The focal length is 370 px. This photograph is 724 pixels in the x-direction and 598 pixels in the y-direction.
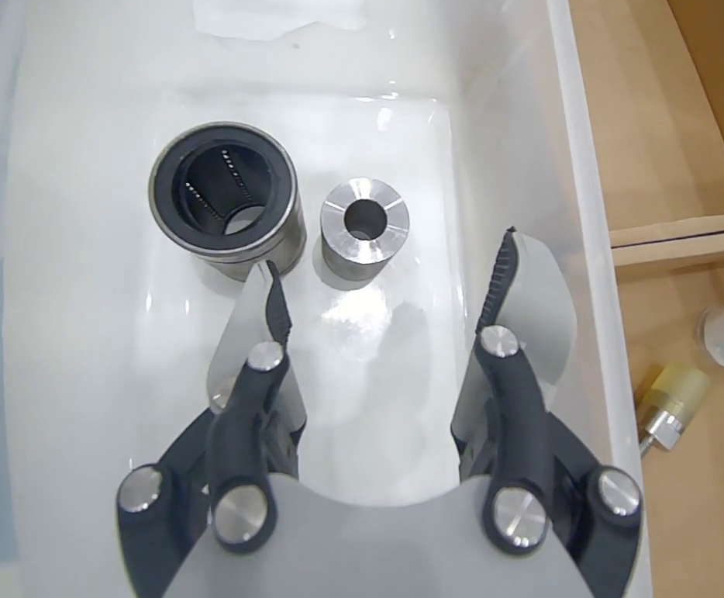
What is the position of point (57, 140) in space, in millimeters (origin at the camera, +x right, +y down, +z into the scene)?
(-121, -62, 145)

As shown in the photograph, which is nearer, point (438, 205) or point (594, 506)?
point (594, 506)

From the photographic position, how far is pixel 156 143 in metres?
0.20

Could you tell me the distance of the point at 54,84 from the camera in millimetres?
139

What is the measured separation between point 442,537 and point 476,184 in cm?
17.7

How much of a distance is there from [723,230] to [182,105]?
29.3 cm

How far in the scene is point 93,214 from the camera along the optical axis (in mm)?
174

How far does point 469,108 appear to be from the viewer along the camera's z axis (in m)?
0.20

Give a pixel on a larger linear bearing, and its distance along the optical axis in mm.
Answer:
(223, 206), 179 mm

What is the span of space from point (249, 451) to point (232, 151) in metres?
0.12

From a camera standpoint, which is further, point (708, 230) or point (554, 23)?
point (708, 230)

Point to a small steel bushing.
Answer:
(365, 229)

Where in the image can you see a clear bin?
(579, 121)

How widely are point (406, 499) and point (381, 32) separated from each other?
0.24m

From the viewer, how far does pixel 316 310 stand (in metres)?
0.20

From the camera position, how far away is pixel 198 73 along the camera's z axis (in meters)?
0.20

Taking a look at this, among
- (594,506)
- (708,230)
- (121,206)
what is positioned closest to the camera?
(594,506)

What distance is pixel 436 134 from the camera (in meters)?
0.21

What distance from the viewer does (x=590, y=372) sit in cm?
12.4

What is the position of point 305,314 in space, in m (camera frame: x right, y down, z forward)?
(-0.031, 0.008, 0.201)
